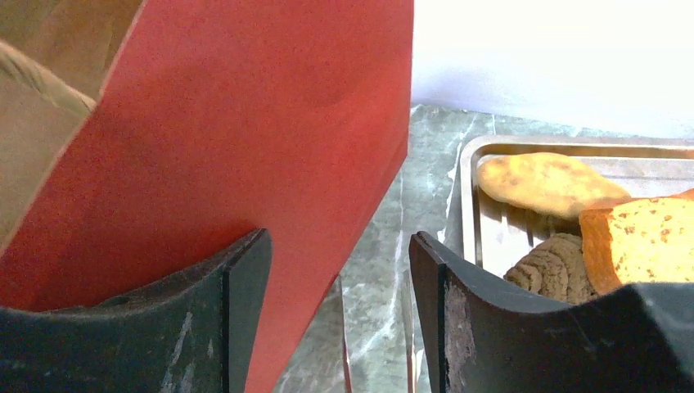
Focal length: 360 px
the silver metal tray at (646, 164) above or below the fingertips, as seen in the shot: above
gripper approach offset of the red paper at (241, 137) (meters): 0.009
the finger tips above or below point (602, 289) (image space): above
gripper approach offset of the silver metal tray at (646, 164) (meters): 0.179
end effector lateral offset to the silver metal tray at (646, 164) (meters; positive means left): -0.310
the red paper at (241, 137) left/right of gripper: left
